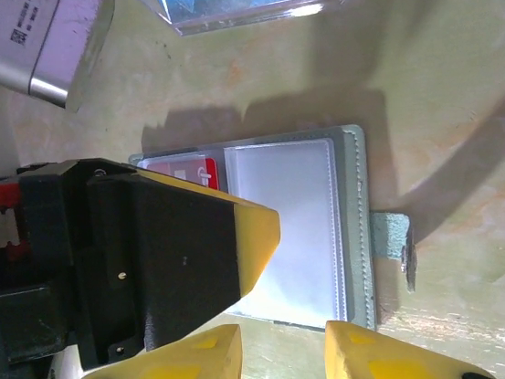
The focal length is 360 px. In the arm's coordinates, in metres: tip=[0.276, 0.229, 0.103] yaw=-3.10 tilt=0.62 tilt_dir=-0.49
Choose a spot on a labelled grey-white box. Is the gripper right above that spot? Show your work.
Labelled grey-white box: pixel (36, 26)
Going straight down, the gripper lands at: (379, 255)
Gap right in the image ~ -0.067 m
Gap up in the image ~ 0.086 m
Image right, in the arm's axes = (cos(yaw), sin(yaw)) = (cos(-3.10), sin(-3.10)) = (-0.999, -0.042)
Image up, in the arm's axes = (-sin(yaw), cos(yaw)) = (0.042, -0.999)
Move = gap right * image right + gap up * image up = -0.067 * (-0.999, -0.042) + 0.086 * (0.042, -0.999) = (0.071, -0.083) m
Goal = tip + move = (0.276, 0.229) + (0.071, -0.083) = (0.347, 0.146) m
Distance to move = sqrt(0.071**2 + (-0.083)**2) = 0.109 m
Lined up (within 0.02 m)? 0.109 >= 0.02, so no
